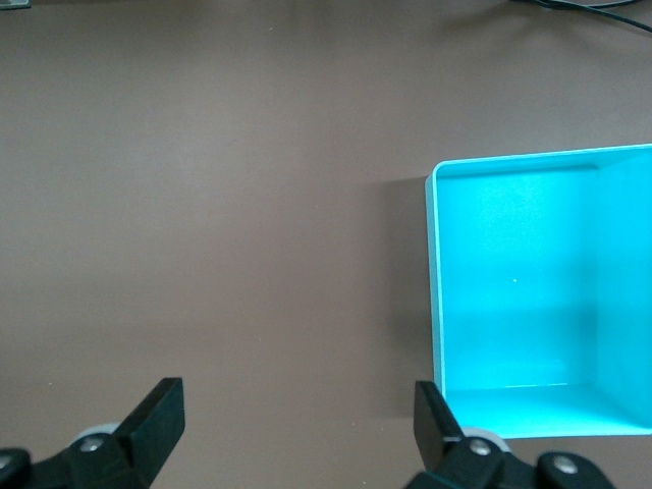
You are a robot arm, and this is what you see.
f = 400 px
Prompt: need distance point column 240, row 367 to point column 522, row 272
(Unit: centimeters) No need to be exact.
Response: 41 centimeters.

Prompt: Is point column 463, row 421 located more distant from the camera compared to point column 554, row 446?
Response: No.

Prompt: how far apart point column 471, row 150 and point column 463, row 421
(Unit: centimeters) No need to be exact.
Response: 34 centimeters.

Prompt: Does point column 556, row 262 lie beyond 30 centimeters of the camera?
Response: Yes.

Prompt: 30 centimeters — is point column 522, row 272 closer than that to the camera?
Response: No.

